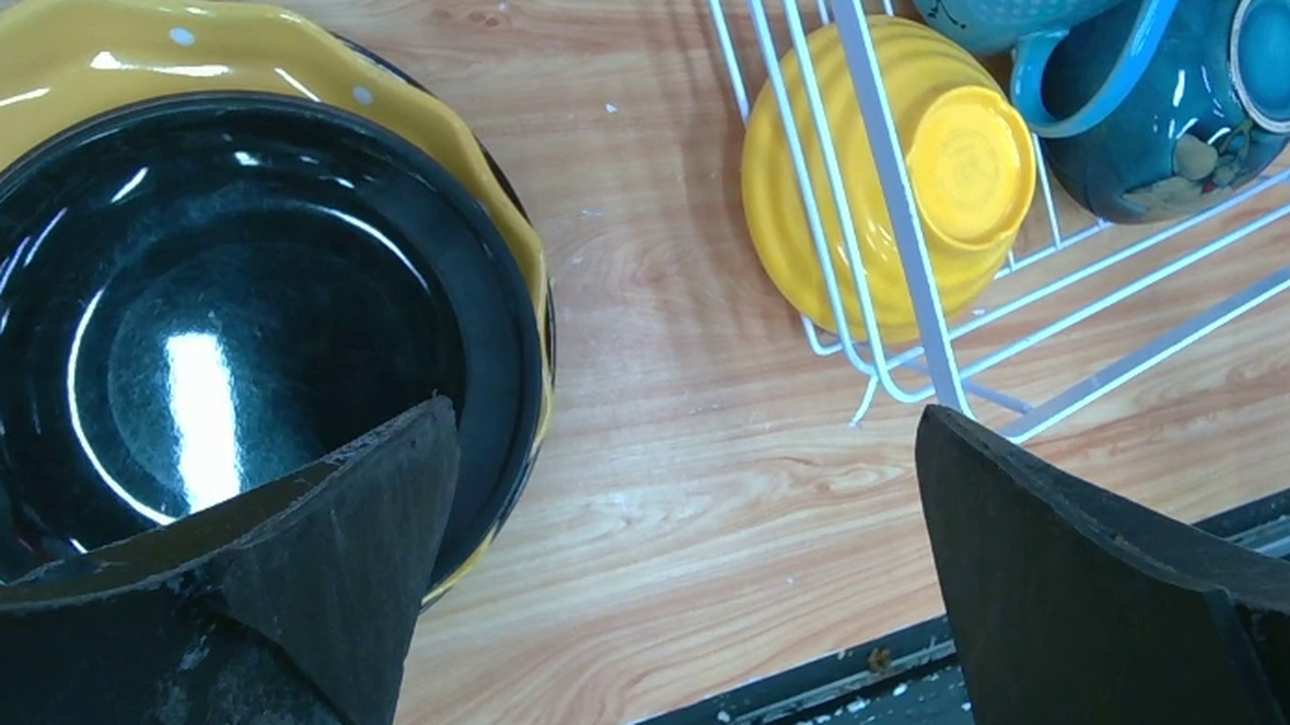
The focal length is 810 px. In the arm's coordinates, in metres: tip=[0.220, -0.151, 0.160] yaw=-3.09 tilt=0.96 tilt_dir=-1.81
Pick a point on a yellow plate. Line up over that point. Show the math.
Yellow plate: at (86, 50)
Spot straight below the gripper: (549, 382)
Gap right in the picture ≈ -0.126 m
Gap up in the picture ≈ 0.088 m
Picture right, in the arm's axes = (cos(yaw), sin(yaw)) = (cos(-3.09), sin(-3.09)) = (-0.999, -0.052)
Picture up, in the arm's axes = (-sin(yaw), cos(yaw)) = (0.052, -0.999)
Move = gap right × picture right + gap up × picture up = -0.126 × (-0.999, -0.052) + 0.088 × (0.052, -0.999) = (0.130, -0.081) m
Goal = tip + move = (0.220, -0.151) + (0.130, -0.081) = (0.350, -0.232) m
Distance to move = √(0.130² + (-0.081)²) = 0.153 m
Already lined up (within 0.02 m)? 0.153 ≥ 0.02, so no
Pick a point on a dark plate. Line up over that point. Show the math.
Dark plate: at (223, 280)
Spot straight below the gripper: (549, 382)
Gap right in the picture ≈ -0.092 m
Gap up in the picture ≈ 0.028 m
Picture right, in the arm's axes = (cos(yaw), sin(yaw)) = (cos(-3.09), sin(-3.09)) = (-0.999, -0.052)
Picture up, in the arm's axes = (-sin(yaw), cos(yaw)) = (0.052, -0.999)
Move = gap right × picture right + gap up × picture up = -0.092 × (-0.999, -0.052) + 0.028 × (0.052, -0.999) = (0.093, -0.023) m
Goal = tip + move = (0.220, -0.151) + (0.093, -0.023) = (0.313, -0.174) m
Distance to move = √(0.093² + (-0.023)²) = 0.096 m
Already lined up (within 0.02 m)? 0.096 ≥ 0.02, so no
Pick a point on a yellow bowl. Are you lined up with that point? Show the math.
Yellow bowl: at (966, 141)
Spot straight below the gripper: (549, 382)
Gap right in the picture ≈ 0.131 m
Gap up in the picture ≈ 0.082 m
Picture right, in the arm's axes = (cos(yaw), sin(yaw)) = (cos(-3.09), sin(-3.09)) = (-0.999, -0.052)
Picture up, in the arm's axes = (-sin(yaw), cos(yaw)) = (0.052, -0.999)
Move = gap right × picture right + gap up × picture up = 0.131 × (-0.999, -0.052) + 0.082 × (0.052, -0.999) = (-0.127, -0.089) m
Goal = tip + move = (0.220, -0.151) + (-0.127, -0.089) = (0.093, -0.240) m
Distance to move = √((-0.127)² + (-0.089)²) = 0.155 m
Lined up (within 0.02 m)? 0.155 ≥ 0.02, so no
